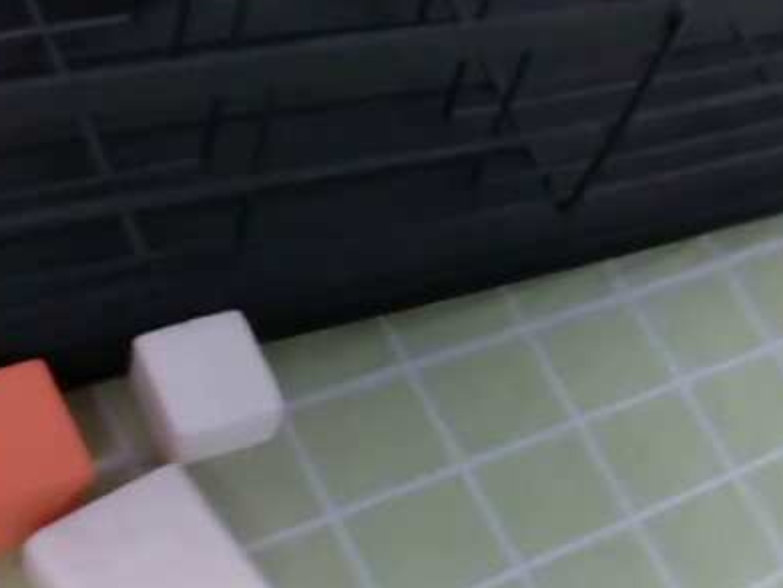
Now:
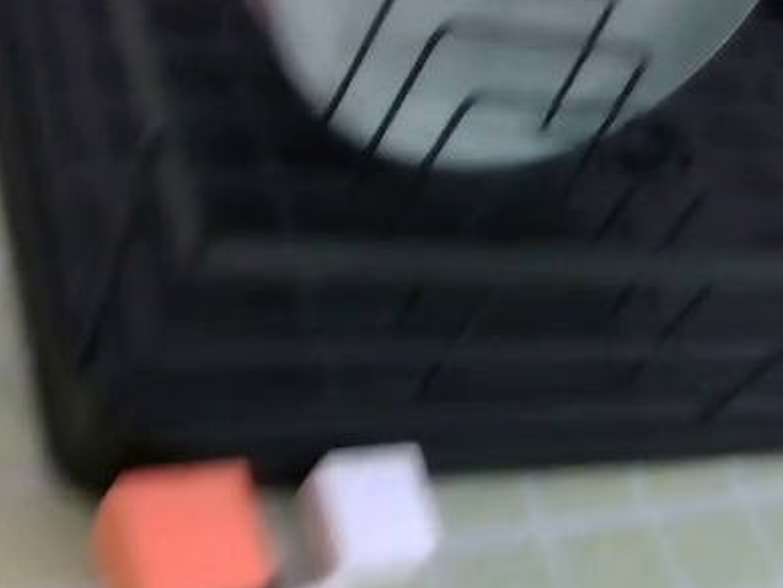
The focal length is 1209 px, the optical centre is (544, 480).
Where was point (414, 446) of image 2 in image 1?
[241, 310]
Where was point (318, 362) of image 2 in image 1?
[122, 227]
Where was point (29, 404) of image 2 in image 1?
out of view
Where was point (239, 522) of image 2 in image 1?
[45, 418]
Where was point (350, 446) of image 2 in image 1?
[165, 314]
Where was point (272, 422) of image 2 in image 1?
[66, 303]
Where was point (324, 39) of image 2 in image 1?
out of view
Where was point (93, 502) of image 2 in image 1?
out of view
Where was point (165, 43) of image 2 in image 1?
out of view
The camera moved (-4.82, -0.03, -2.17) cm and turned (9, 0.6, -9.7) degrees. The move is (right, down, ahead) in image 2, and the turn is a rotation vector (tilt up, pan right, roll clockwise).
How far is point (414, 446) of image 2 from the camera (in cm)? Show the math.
In image 1: (241, 310)
Lens distortion: small
Without the rotation = (241, 310) rotated by (-9, -0.6, 9.7) degrees = (248, 451)
Disparity in x = 248 - 414 = -166 px
Pixels from centre = 248 - 544 = -296 px
Depth = (focal length × move right - pixels from centre × move ahead) / disparity = (1209 × (-4.82) - (-296) × (-2.17)) / (-166) = (-5827.38 - 642.32) / (-166) = -6469.7 / (-166) = 39.0 cm
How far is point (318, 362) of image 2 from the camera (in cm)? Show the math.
In image 1: (122, 227)
Lens distortion: small
Without the rotation = (122, 227) rotated by (-9, -0.6, 9.7) degrees = (150, 352)
Disparity in x = 150 - 318 = -168 px
Pixels from centre = 150 - 544 = -394 px
Depth = (focal length × move right - pixels from centre × move ahead) / disparity = (1209 × (-4.82) - (-394) × (-2.17)) / (-168) = (-5827.38 - 854.98) / (-168) = -6682.36 / (-168) = 39.8 cm
